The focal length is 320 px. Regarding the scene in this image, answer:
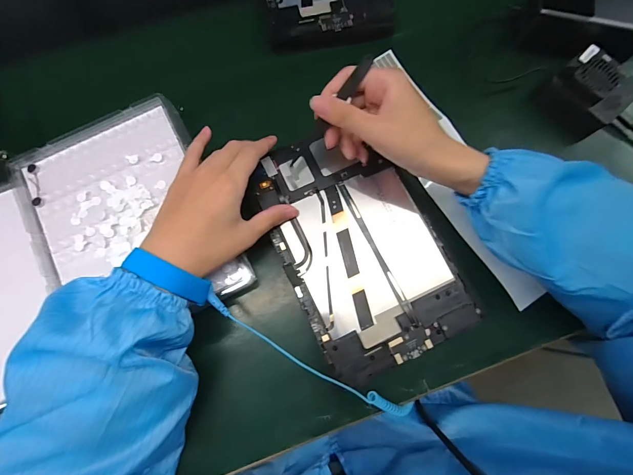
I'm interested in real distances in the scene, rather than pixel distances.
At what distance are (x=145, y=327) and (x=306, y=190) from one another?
0.187 metres

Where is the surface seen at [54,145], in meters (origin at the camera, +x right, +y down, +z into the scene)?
(-0.261, -0.092, 0.321)

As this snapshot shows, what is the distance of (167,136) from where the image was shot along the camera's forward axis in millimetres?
325

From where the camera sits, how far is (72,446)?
8.57 inches

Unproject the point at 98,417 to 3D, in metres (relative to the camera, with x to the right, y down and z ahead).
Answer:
(-0.149, 0.123, 0.220)

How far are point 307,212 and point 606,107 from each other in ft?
1.099

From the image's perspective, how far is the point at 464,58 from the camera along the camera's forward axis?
1.300 feet

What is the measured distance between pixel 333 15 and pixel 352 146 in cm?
19.8

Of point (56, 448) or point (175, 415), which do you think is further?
point (175, 415)

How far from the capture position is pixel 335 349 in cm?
29.1

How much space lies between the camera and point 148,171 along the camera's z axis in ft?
1.048

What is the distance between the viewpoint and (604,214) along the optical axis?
0.256 metres

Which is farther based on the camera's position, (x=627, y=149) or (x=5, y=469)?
(x=627, y=149)

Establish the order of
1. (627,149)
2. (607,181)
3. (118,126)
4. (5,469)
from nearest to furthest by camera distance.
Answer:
1. (5,469)
2. (607,181)
3. (118,126)
4. (627,149)

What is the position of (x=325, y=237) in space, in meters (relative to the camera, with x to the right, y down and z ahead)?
(0.009, 0.000, 0.316)

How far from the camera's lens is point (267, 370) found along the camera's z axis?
319 mm

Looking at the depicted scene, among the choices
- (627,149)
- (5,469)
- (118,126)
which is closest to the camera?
(5,469)

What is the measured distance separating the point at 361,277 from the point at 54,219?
0.996 feet

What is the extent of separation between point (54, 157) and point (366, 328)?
35.0 centimetres

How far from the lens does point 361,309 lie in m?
0.301

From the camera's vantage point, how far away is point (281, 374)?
317mm

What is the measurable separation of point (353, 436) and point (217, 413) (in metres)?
0.151

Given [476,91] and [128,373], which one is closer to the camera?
[128,373]
